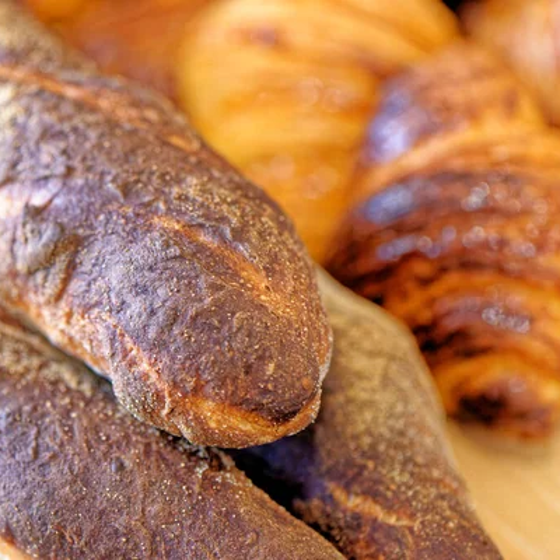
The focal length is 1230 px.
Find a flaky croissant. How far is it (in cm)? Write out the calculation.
Pixel: (486, 238)
Endpoints: (427, 62), (548, 431)
Apparent size = sqrt((548 - 427)^2 + (431 - 62)^2) = 388 px
True size ≈ 12.8 cm
Depth = focal length * true size / apparent size = 1230 * 12.8 / 388 = 40.6 cm
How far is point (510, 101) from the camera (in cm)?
42.0
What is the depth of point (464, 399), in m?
0.408
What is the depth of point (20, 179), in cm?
31.6
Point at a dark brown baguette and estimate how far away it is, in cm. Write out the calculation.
Pixel: (375, 448)
Endpoints: (322, 275), (406, 557)
Apparent size = sqrt((406 - 322)^2 + (557 - 275)^2) = 294 px
True size ≈ 7.7 cm
Depth = focal length * true size / apparent size = 1230 * 7.7 / 294 = 32.2 cm
